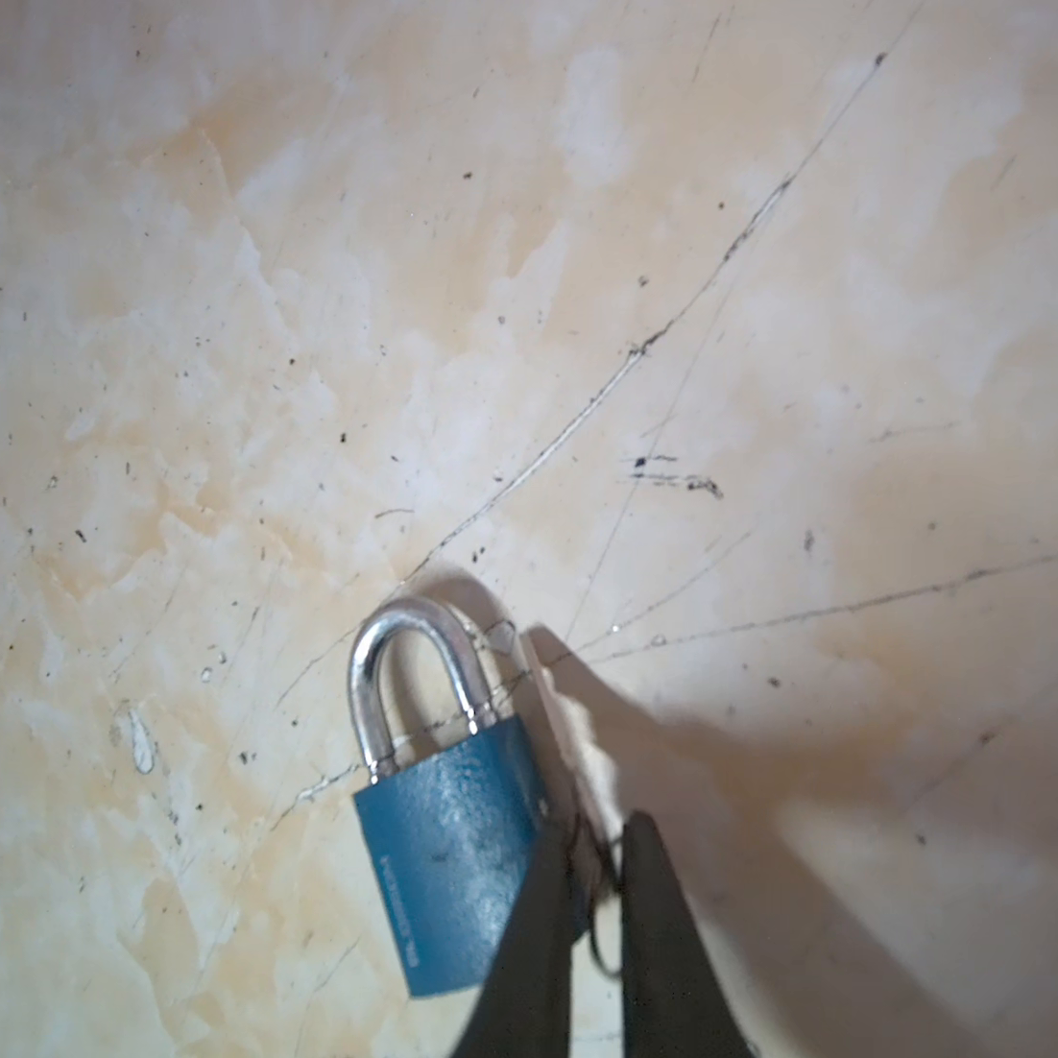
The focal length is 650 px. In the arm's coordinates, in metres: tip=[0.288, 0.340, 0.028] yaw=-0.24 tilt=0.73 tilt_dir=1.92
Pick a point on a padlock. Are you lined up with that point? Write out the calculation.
Padlock: at (450, 816)
Spot straight below the gripper: (625, 822)
Offset right in the image ≈ -0.026 m
Offset up in the image ≈ 0.002 m
Image right, in the arm's axes = (cos(yaw), sin(yaw)) = (cos(-0.24), sin(-0.24)) = (0.971, -0.238)
Image up, in the arm's axes = (-sin(yaw), cos(yaw)) = (0.238, 0.971)
Move = offset right · image right + offset up · image up = -0.026 · (0.971, -0.238) + 0.002 · (0.238, 0.971) = (-0.025, 0.008) m
Goal = tip + move = (0.288, 0.340) + (-0.025, 0.008) = (0.263, 0.348) m
Distance to move = √((-0.025)² + 0.008²) = 0.026 m
Lined up (within 0.02 m)? 0.026 ≥ 0.02, so no
